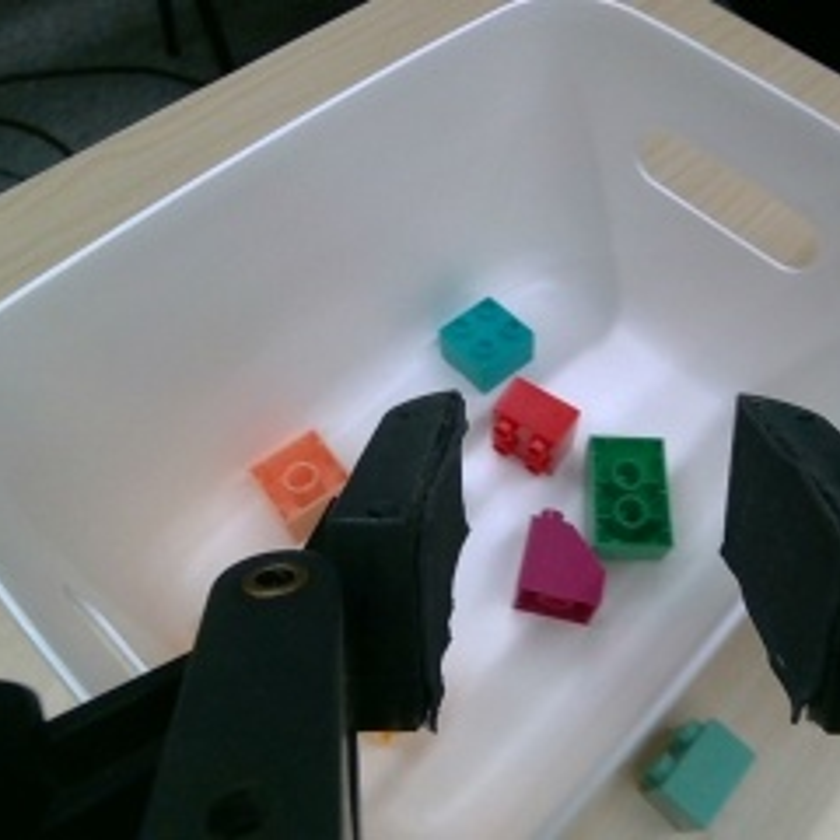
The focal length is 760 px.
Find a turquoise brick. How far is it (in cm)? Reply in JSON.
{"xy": [488, 341], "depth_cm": 33.8}
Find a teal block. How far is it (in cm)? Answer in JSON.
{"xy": [691, 778], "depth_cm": 25.4}
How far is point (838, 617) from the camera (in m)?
0.073
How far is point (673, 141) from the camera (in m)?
0.455
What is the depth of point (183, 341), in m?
0.242
